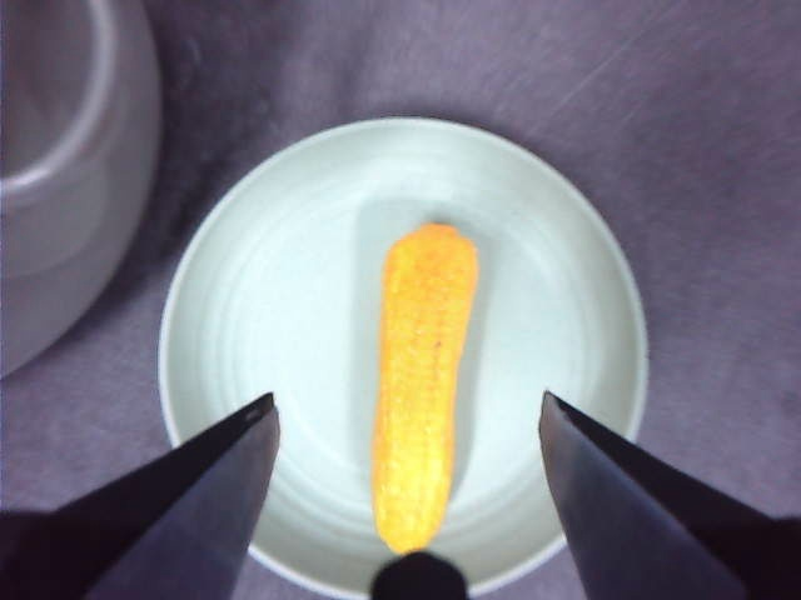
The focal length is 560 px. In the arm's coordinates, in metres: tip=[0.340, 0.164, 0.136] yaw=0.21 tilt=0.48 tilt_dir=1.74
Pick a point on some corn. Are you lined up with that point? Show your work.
Corn: pixel (424, 376)
Spot straight below the gripper: (404, 388)
Gap right in the image: about 0.008 m
Gap up in the image: about 0.005 m
Image right, in the arm's axes = (cos(yaw), sin(yaw)) = (cos(0.21), sin(0.21)) = (0.978, 0.208)
Image up, in the arm's axes = (-sin(yaw), cos(yaw)) = (-0.208, 0.978)
Move = gap right * image right + gap up * image up = 0.008 * (0.978, 0.208) + 0.005 * (-0.208, 0.978) = (0.007, 0.007) m
Target = tip + move = (0.340, 0.164) + (0.007, 0.007) = (0.347, 0.171) m
Length of the move = sqrt(0.007^2 + 0.007^2) = 0.010 m
Lined up (within 0.02 m)? 0.010 < 0.02, so yes
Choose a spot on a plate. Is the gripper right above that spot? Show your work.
Plate: pixel (252, 301)
Spot straight below the gripper: (404, 388)
Gap right in the image: about -0.068 m
Gap up in the image: about 0.037 m
Image right, in the arm's axes = (cos(yaw), sin(yaw)) = (cos(0.21), sin(0.21)) = (0.978, 0.208)
Image up, in the arm's axes = (-sin(yaw), cos(yaw)) = (-0.208, 0.978)
Move = gap right * image right + gap up * image up = -0.068 * (0.978, 0.208) + 0.037 * (-0.208, 0.978) = (-0.074, 0.022) m
Target = tip + move = (0.340, 0.164) + (-0.074, 0.022) = (0.266, 0.186) m
Length of the move = sqrt((-0.074)^2 + 0.022^2) = 0.077 m
Lined up (within 0.02 m)? 0.077 >= 0.02, so no
